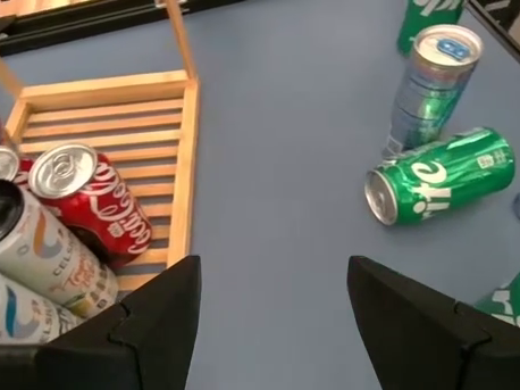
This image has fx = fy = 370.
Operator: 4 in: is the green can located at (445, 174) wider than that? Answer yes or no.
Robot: No
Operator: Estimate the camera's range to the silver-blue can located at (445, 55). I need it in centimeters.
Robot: Its depth is about 29.4 cm.
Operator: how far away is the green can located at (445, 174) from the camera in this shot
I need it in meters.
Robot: Maybe 0.320 m.
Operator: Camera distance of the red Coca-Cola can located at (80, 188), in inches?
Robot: It's roughly 11.0 in from the lens.
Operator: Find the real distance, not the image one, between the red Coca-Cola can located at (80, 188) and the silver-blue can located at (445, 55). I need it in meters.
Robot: My estimate is 0.308 m.
